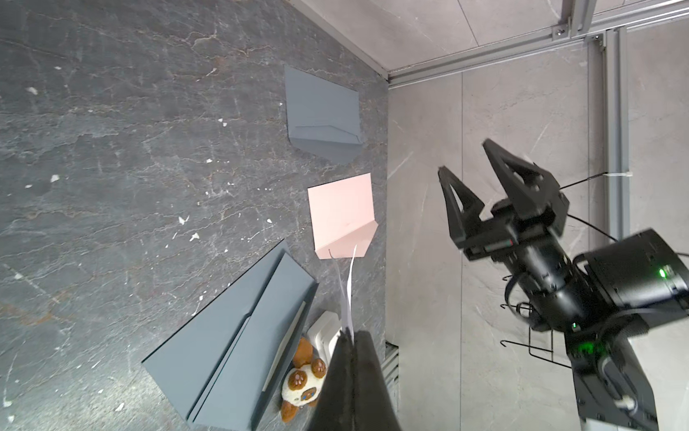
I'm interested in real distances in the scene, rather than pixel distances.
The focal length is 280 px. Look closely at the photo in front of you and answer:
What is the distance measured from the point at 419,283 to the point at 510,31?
61.5cm

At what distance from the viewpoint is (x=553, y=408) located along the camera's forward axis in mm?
612

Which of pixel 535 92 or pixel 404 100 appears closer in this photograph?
pixel 535 92

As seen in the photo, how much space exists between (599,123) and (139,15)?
780 mm

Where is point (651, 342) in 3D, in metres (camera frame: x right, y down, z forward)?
(0.572, 0.220, 0.511)

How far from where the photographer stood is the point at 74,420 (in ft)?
0.897

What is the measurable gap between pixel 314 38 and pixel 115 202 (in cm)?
40.3

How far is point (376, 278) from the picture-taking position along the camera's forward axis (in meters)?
0.717

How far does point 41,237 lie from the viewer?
24.6 cm

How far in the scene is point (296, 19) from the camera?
460 millimetres

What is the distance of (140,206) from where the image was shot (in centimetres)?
30.0

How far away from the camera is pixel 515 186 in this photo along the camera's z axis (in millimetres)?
248

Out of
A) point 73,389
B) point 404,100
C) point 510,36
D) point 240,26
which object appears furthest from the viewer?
point 404,100

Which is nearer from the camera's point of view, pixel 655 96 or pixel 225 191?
pixel 225 191

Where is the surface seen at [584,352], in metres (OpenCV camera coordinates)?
(0.228, 0.122, 0.264)

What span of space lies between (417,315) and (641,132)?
2.044 feet

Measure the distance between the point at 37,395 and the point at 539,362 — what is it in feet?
2.636

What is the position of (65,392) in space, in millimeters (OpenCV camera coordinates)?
(-249, 147, 267)

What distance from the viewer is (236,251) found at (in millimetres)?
393

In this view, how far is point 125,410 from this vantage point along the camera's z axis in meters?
0.304

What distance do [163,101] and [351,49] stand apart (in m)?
0.426

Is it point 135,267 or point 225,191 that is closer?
point 135,267

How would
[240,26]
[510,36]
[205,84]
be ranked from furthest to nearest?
[510,36], [240,26], [205,84]
